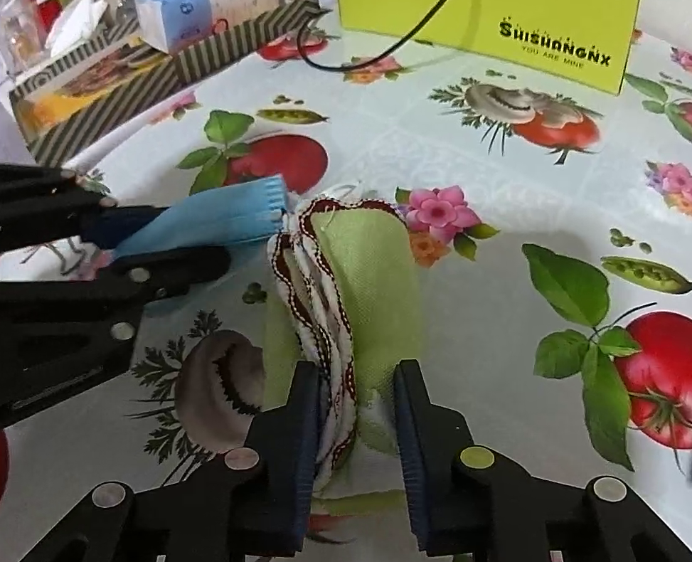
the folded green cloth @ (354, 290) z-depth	13 cm
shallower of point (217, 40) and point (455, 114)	Point (455, 114)
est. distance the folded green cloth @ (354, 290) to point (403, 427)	5 cm
